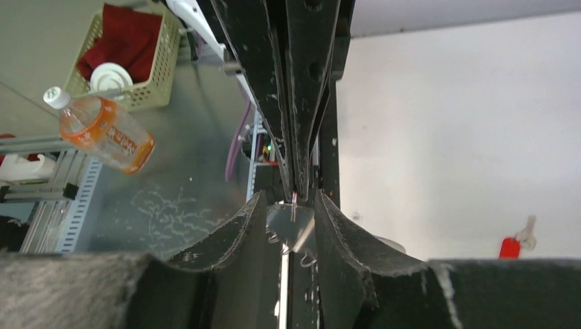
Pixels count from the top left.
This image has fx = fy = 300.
How much distance lies between the pale basket at (148,94) and the orange bottle at (99,128), point to point?
16.1 cm
Tell me if the orange bottle is wider than 4 cm.
Yes
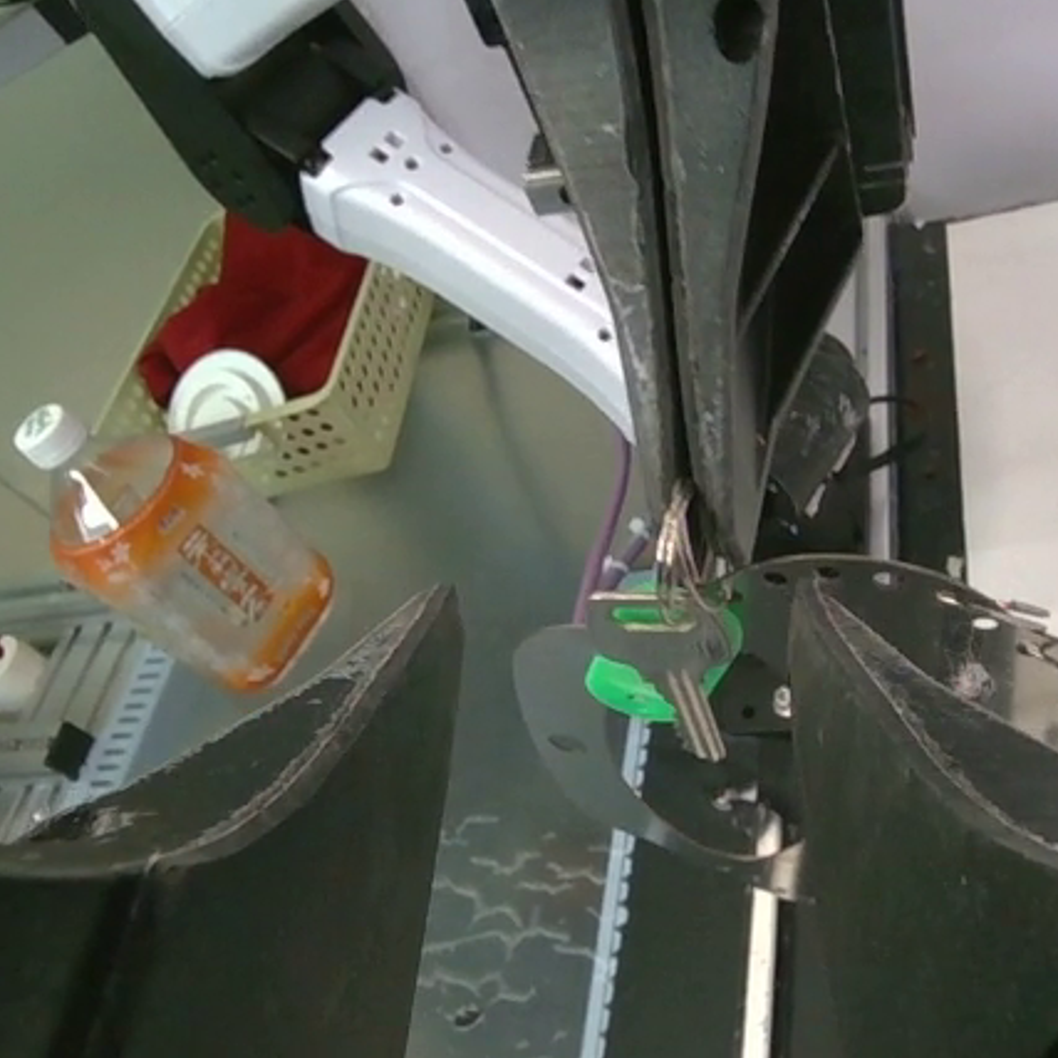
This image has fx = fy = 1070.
How much distance lies between the bottle at (174,546) and the pale basket at (328,429), point to point?
15.8 cm
Tell me if the bottle is wider than 15 cm.
No
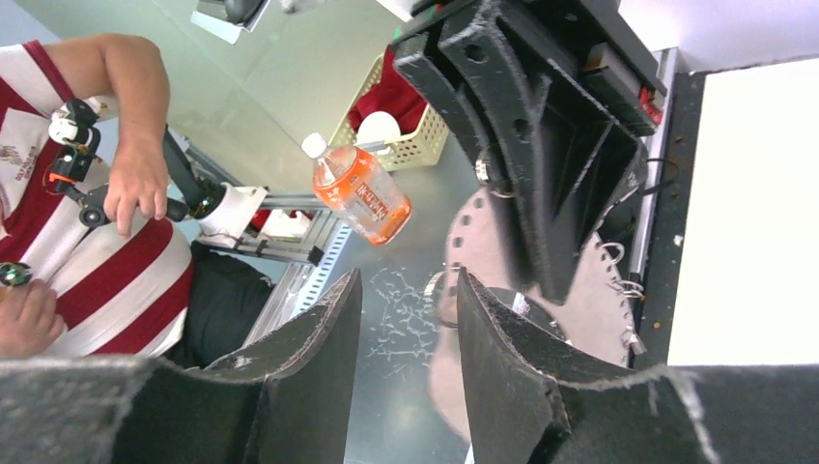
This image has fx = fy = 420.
How much distance lies between the bottle at (356,188) and the pale basket at (416,149), point to point?
15.9 cm
